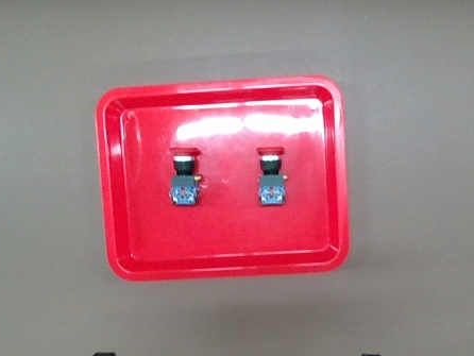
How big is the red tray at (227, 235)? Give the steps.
Actual size: about 32.8 cm
Edge pixels: (102, 186), (344, 172)
Apparent size = sqrt((344 - 102)^2 + (186 - 172)^2) = 242 px
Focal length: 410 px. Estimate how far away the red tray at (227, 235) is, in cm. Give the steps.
Depth = focal length * actual size / apparent size = 410 * 32.8 / 242 = 55.6 cm
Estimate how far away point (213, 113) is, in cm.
57.6
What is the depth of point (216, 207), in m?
0.587
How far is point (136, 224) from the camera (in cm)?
59.0
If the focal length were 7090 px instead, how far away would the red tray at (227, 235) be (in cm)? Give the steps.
Depth = focal length * actual size / apparent size = 7090 * 32.8 / 242 = 961.0 cm
